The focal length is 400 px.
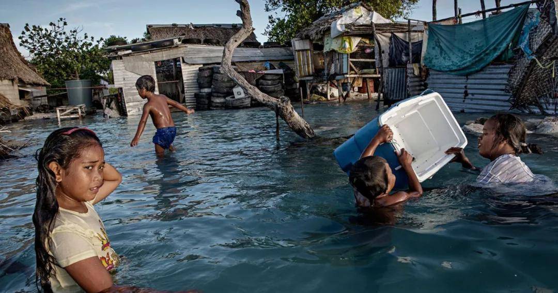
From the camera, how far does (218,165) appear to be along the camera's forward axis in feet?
23.3

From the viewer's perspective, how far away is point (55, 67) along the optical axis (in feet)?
93.0

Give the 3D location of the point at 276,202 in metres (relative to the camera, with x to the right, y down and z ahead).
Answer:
(-0.03, 0.65, 4.67)

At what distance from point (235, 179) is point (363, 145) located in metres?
2.27

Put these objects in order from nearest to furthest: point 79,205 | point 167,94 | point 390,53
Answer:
point 79,205 < point 390,53 < point 167,94

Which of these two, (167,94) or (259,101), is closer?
(259,101)

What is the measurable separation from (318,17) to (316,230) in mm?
24329

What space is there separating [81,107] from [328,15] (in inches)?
554

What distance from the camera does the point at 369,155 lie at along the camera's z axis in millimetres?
3801

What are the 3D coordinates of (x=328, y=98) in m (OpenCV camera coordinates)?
(2.72, -2.60, 22.11)

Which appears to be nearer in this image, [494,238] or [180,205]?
[494,238]

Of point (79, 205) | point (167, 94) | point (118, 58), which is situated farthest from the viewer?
point (167, 94)

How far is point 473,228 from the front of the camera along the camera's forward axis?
3.40 meters

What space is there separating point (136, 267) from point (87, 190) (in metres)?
1.18

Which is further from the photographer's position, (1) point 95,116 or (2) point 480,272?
(1) point 95,116

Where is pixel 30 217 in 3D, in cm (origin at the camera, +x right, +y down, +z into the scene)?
(-288, 82, 468)

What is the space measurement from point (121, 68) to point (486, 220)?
21.6 meters

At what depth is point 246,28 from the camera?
364 inches

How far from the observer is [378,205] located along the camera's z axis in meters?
3.71

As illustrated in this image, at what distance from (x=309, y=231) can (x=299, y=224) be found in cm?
21

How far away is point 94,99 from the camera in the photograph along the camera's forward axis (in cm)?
2811

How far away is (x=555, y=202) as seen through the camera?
362 cm

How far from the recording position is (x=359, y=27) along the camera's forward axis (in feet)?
59.5
